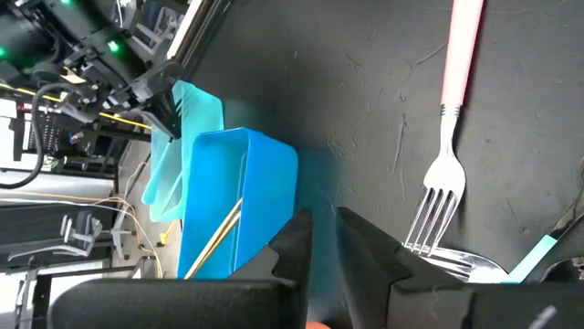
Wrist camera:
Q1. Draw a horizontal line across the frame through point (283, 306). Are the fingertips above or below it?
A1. above

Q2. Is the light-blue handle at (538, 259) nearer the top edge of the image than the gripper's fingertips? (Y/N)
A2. N

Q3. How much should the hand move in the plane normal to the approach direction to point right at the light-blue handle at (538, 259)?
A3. 11.6 cm to the right, 4.1 cm down

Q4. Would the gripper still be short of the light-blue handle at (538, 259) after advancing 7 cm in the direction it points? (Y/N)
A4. N

